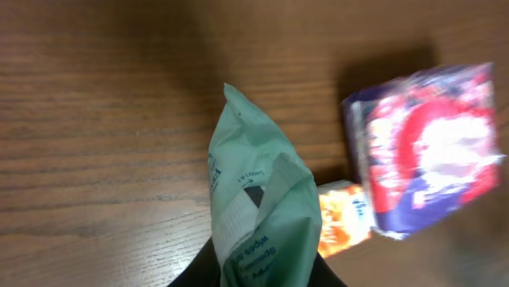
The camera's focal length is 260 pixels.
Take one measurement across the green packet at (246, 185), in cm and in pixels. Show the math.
Real span ~ 3.1 cm
Edge pixels: (210, 188), (313, 182)
Span in pixels = sqrt((313 - 210)**2 + (188 - 182)**2) = 103 px
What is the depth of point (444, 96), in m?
0.201
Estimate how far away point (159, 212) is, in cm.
19.3
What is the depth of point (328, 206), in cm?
20.9
